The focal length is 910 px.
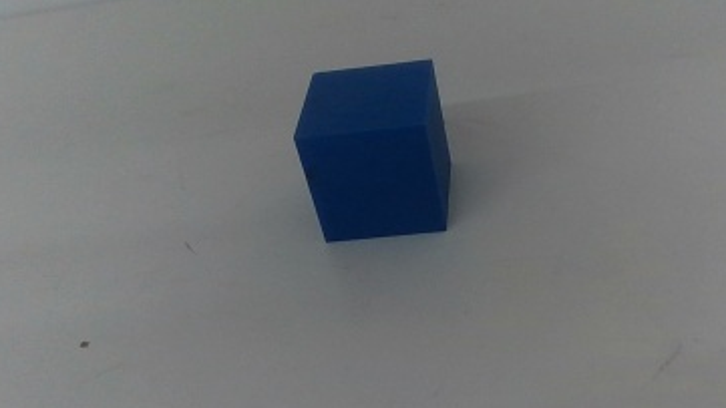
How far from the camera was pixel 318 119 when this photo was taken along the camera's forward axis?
0.350 m

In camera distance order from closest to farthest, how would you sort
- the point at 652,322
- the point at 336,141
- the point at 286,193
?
the point at 652,322, the point at 336,141, the point at 286,193

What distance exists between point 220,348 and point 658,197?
0.176 metres

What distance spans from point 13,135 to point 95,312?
18.8 centimetres

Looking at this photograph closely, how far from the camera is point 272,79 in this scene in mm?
504

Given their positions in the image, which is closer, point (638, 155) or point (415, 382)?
point (415, 382)

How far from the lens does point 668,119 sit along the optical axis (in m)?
0.393

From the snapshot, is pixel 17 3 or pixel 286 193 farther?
pixel 17 3

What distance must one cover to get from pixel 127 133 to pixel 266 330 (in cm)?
19.4

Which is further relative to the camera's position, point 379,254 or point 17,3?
point 17,3

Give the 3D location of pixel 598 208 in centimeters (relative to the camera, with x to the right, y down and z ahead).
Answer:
(9.2, 0.1, 35.2)

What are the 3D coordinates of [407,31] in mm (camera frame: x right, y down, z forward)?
(25, -98, 522)

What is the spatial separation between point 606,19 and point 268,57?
0.621ft

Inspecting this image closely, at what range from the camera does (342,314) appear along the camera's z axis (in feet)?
1.089

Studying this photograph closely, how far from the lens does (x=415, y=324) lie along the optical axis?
0.319 meters

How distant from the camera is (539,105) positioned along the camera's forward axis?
42.5 cm

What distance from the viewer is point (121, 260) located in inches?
15.36

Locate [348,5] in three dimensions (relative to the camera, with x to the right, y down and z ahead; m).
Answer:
(-0.008, -0.122, 0.571)

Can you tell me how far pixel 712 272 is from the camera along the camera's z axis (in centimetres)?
30.8

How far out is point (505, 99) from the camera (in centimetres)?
43.7

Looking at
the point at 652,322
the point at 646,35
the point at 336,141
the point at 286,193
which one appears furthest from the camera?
the point at 646,35

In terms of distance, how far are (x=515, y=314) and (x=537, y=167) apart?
9.1 cm
